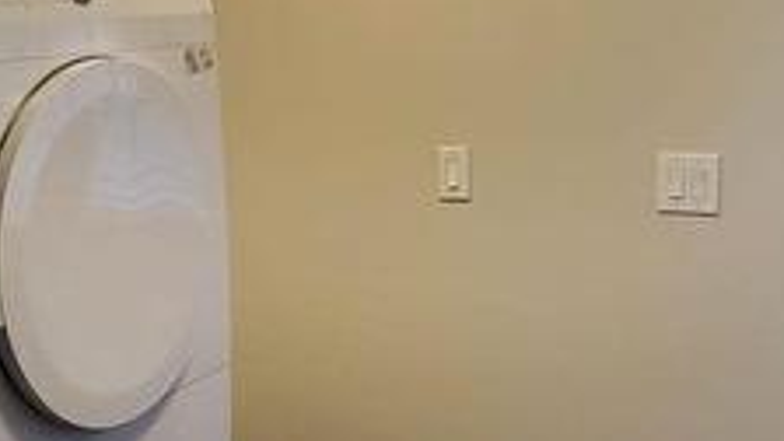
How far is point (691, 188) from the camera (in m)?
2.691
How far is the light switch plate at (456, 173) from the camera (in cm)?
288.5
